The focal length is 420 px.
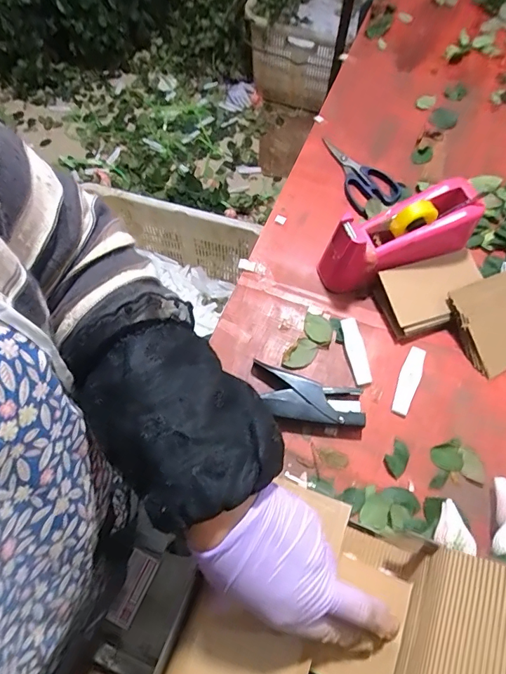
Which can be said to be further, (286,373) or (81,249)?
(286,373)

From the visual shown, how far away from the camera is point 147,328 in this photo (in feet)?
0.933

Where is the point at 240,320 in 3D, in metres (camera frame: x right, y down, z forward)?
(-0.017, -0.023, 0.577)

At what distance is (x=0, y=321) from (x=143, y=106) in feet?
6.124

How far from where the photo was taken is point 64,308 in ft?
0.946

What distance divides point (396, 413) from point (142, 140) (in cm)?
160.1

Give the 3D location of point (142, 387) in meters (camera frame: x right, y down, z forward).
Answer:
(-0.067, 0.030, 0.258)

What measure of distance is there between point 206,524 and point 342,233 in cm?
38.3

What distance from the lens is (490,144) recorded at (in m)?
0.683

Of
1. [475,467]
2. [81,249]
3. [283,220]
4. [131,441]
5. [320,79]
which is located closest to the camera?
[131,441]

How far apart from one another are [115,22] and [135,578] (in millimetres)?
1996

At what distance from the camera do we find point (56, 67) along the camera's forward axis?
1.806 m

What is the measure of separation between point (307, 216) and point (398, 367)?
0.892 ft

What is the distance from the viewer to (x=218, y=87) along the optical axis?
70.69 inches

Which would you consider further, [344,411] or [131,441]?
[344,411]

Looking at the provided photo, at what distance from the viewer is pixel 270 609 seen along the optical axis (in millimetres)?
257

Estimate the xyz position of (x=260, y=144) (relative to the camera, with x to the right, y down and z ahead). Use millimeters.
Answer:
(32, -789, 1718)

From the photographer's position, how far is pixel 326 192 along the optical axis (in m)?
0.658

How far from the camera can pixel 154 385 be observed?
259 millimetres

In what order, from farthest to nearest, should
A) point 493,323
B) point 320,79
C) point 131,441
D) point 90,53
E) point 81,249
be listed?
point 90,53, point 320,79, point 493,323, point 81,249, point 131,441

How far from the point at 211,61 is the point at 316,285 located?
65.62 inches

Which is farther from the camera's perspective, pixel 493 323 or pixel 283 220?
pixel 283 220

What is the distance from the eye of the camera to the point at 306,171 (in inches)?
26.36
